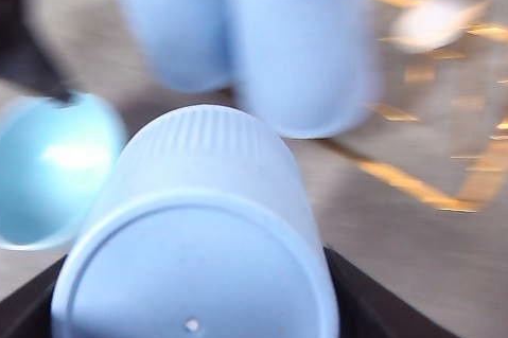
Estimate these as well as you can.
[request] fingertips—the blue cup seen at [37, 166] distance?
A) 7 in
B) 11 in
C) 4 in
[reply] B)
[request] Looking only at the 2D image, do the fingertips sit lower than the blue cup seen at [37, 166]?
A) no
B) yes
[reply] B)
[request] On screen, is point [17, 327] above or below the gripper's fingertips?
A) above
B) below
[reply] B)
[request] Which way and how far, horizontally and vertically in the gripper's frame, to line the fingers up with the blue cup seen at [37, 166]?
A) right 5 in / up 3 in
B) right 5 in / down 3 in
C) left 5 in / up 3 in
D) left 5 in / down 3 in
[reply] D)
